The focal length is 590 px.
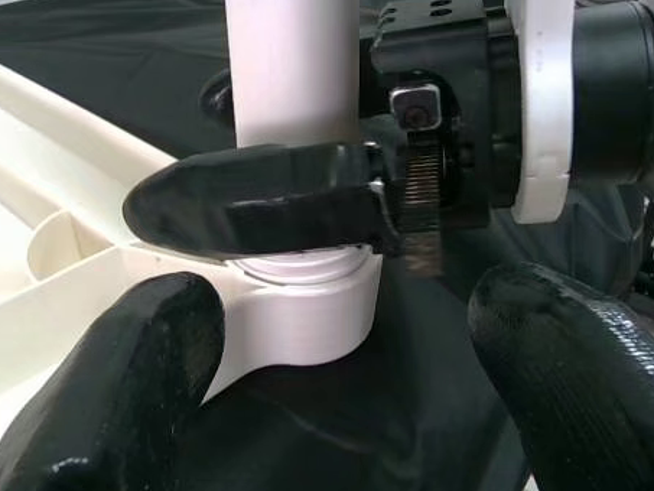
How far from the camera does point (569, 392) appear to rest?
7.3 centimetres

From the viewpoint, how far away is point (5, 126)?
0.31m

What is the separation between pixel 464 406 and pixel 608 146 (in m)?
0.09

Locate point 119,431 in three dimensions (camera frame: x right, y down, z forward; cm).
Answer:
(-2.2, 2.0, 6.0)

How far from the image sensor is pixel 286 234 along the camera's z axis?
0.14m

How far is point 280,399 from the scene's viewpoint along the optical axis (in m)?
0.19

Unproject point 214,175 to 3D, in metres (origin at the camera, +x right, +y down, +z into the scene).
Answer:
(-0.027, -0.017, 0.141)

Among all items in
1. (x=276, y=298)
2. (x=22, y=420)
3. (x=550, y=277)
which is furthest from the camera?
(x=276, y=298)

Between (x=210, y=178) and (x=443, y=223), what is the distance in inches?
2.48

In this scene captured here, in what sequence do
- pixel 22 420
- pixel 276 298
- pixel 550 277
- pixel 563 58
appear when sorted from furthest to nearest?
pixel 276 298 > pixel 563 58 > pixel 550 277 > pixel 22 420

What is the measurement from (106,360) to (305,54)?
10.2 centimetres

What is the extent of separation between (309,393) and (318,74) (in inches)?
4.00

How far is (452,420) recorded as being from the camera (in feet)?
0.61

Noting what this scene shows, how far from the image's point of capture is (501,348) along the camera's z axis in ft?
0.29

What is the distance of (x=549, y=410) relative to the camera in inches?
3.04

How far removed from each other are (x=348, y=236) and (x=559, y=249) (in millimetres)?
182

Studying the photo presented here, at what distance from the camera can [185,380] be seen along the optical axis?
0.263ft

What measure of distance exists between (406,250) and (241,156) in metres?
0.05

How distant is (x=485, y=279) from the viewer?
96 mm

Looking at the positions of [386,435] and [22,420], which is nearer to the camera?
[22,420]

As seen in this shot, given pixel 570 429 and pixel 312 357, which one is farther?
pixel 312 357

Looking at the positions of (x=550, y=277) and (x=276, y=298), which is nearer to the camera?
(x=550, y=277)

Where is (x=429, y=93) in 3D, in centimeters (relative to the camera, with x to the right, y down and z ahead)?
(2.3, -3.4, 13.2)
